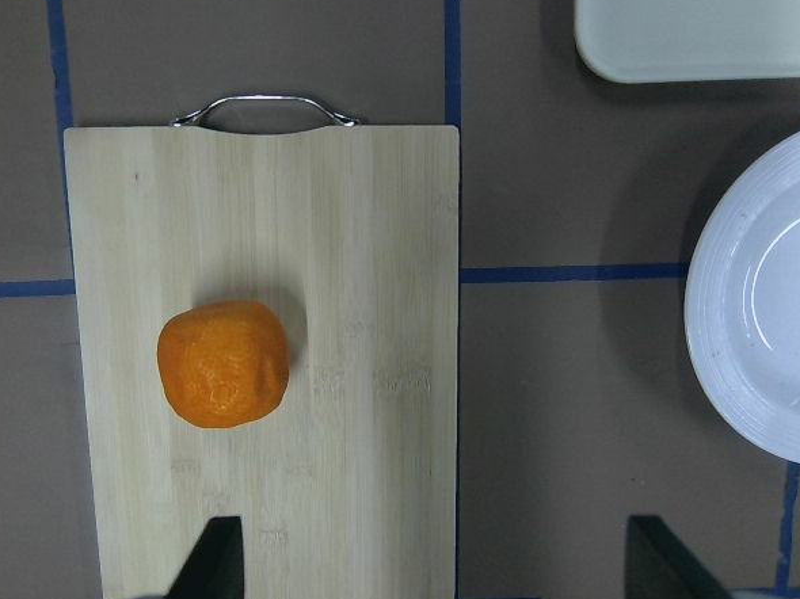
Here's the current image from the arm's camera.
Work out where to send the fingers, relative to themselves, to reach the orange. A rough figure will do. left: 10 centimeters, then up: 1 centimeter, then forward: 19 centimeters
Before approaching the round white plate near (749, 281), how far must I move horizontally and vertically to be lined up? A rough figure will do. right: 22 centimeters, then up: 5 centimeters
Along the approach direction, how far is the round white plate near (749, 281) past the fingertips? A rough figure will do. around 25 centimeters
